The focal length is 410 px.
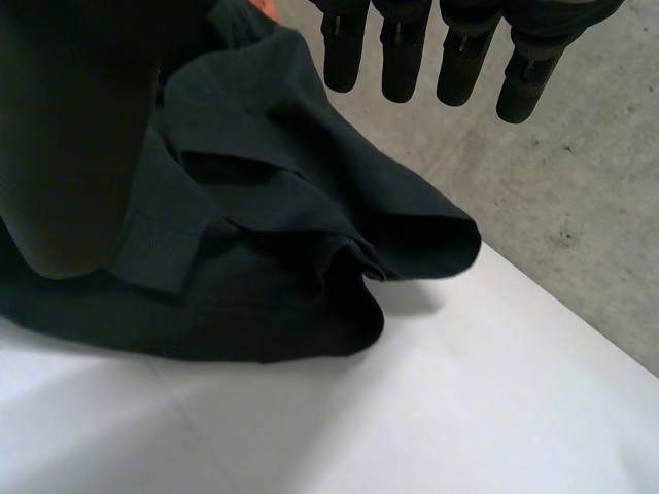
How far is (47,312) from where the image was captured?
158 mm

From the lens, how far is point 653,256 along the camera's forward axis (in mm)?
510

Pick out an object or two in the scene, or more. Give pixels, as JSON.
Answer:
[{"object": "navy garment", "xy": [309, 225]}]

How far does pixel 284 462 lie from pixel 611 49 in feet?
1.99

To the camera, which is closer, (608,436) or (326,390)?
(326,390)

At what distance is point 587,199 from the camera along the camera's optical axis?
540 mm

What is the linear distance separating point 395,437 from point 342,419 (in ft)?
0.10

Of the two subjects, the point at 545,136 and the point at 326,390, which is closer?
the point at 326,390

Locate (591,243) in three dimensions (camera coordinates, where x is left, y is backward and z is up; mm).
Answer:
(-360, -545, 0)

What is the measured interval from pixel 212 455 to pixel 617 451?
0.31 meters

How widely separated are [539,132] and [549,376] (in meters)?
0.36

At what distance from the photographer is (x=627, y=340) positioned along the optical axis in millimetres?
537

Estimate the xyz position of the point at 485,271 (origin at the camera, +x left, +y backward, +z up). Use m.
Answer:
(-0.193, -0.489, -0.033)

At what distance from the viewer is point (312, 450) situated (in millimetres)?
169

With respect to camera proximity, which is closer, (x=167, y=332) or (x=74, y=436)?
(x=74, y=436)

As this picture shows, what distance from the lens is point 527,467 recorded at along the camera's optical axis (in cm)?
22.9

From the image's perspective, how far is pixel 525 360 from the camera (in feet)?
1.11

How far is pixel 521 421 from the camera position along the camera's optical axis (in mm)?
263
